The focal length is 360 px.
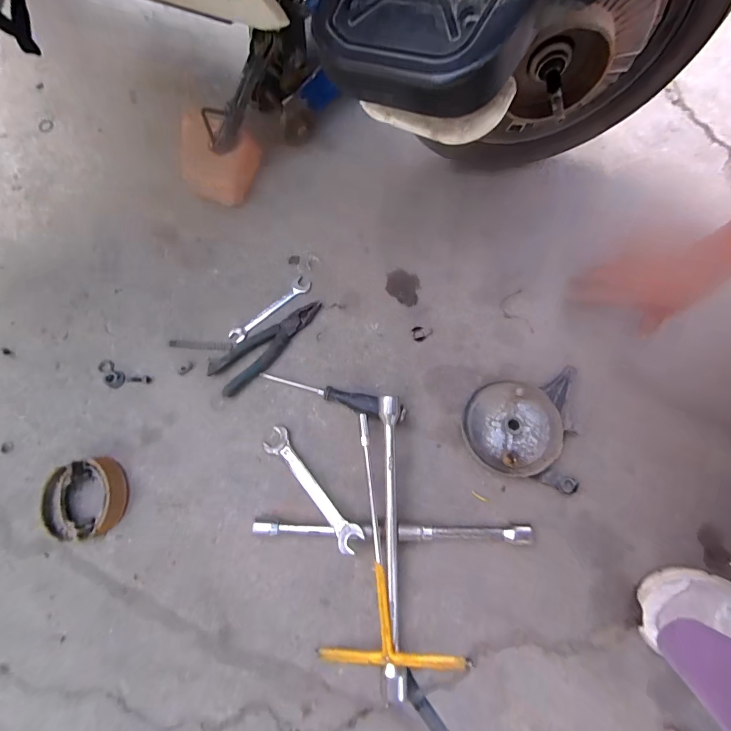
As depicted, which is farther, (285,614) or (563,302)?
(563,302)

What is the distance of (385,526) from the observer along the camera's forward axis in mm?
460

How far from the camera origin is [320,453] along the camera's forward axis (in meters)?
0.50

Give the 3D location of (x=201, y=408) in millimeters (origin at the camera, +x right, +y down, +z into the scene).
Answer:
(-238, 62, 526)

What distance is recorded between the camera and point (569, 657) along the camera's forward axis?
433 mm

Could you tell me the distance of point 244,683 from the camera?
437 millimetres

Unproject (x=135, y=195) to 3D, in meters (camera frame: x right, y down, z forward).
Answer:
(-0.388, -0.287, 0.613)

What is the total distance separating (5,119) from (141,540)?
0.77 m

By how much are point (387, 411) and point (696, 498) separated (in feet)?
1.36

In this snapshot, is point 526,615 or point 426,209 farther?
point 426,209

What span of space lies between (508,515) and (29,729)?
663 mm

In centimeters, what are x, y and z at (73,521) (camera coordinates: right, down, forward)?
(-38.3, 20.4, 47.6)

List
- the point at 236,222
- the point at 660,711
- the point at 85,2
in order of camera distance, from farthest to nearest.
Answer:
the point at 85,2 → the point at 236,222 → the point at 660,711

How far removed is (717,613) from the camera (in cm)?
39.1

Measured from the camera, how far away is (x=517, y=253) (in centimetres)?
56.7

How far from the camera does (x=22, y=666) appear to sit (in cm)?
46.5

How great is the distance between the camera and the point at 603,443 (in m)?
0.49

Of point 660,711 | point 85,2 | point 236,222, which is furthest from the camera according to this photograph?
point 85,2

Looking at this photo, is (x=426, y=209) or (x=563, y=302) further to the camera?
(x=426, y=209)

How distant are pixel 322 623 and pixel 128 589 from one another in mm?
254

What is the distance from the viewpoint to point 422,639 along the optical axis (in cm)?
42.4

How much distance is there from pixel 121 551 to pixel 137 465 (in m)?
0.11

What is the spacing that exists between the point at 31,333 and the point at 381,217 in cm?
57.2
